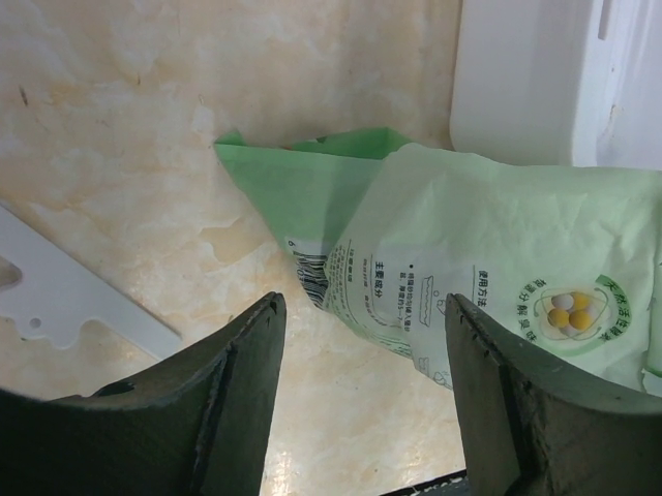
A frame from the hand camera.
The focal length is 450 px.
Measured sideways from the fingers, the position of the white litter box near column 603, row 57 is 12 cm to the right.
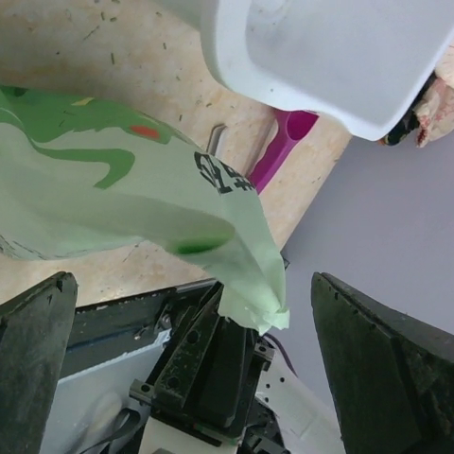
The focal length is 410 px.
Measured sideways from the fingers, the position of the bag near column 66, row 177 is 5 cm to the left.
